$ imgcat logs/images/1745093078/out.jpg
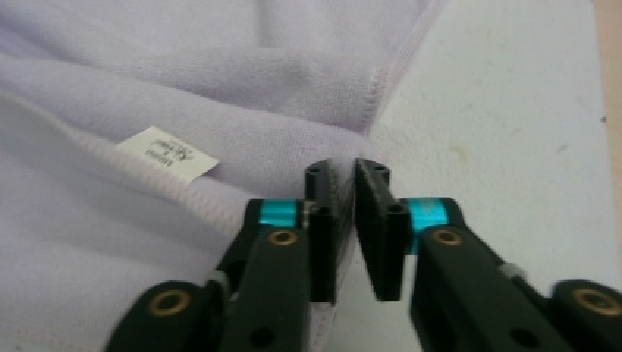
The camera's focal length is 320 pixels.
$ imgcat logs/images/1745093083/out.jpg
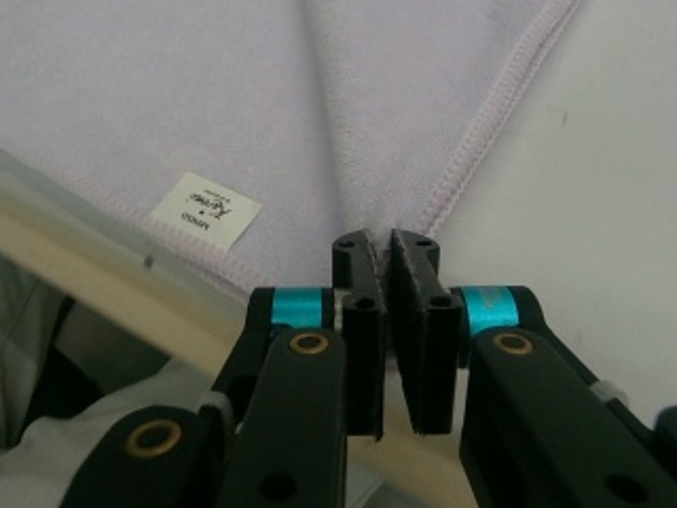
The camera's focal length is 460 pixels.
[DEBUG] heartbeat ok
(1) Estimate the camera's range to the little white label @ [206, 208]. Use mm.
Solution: roughly 137 mm
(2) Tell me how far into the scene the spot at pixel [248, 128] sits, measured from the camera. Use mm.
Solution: roughly 159 mm
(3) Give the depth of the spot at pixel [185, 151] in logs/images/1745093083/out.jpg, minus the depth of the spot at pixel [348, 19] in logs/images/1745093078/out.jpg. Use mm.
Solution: -39 mm
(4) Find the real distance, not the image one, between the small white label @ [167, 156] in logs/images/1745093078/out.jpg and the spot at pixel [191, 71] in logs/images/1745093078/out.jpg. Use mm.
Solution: roughly 54 mm
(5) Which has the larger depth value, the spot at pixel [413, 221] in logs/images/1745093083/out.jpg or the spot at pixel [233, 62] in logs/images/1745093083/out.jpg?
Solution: the spot at pixel [233, 62] in logs/images/1745093083/out.jpg
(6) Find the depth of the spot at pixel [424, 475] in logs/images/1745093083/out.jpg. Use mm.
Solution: roughly 106 mm
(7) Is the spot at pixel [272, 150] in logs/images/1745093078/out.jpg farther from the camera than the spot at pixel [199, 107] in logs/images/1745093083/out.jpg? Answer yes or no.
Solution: no
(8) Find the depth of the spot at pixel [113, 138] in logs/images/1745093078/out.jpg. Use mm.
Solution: roughly 126 mm
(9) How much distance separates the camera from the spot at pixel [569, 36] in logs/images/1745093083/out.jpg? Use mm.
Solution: roughly 160 mm
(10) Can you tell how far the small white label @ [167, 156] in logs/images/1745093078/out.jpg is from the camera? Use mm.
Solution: roughly 119 mm
